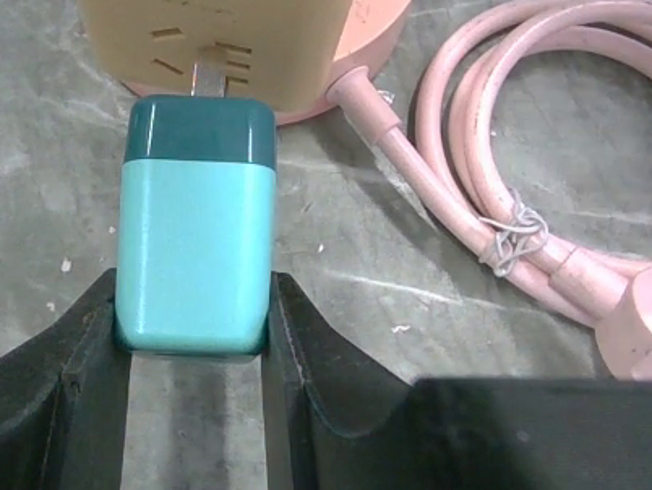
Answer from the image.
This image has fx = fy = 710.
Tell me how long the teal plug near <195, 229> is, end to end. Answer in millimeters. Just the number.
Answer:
44
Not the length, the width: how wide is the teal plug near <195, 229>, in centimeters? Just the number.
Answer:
2.6
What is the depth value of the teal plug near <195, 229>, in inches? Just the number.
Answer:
4.6
